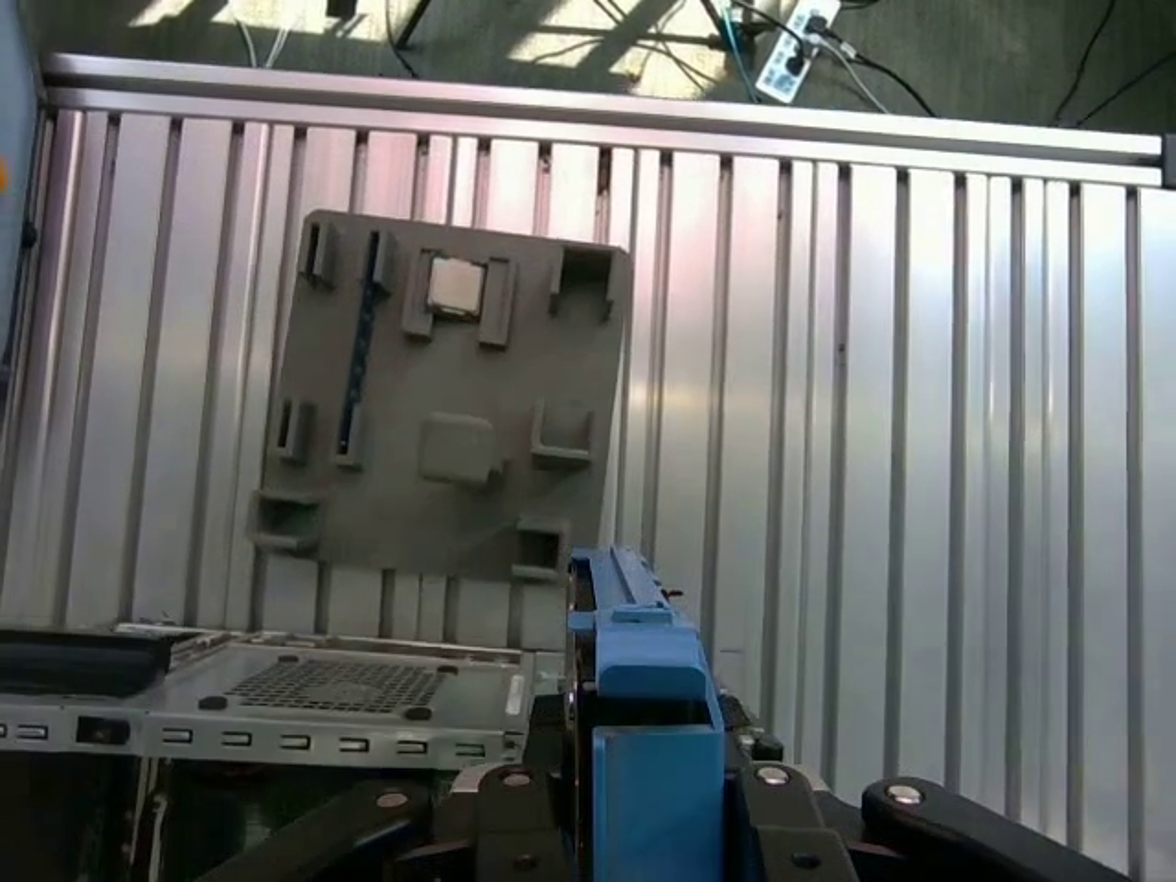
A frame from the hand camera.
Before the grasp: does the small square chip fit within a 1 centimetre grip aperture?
nope

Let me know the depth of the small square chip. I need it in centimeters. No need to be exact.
45 centimetres from the camera.

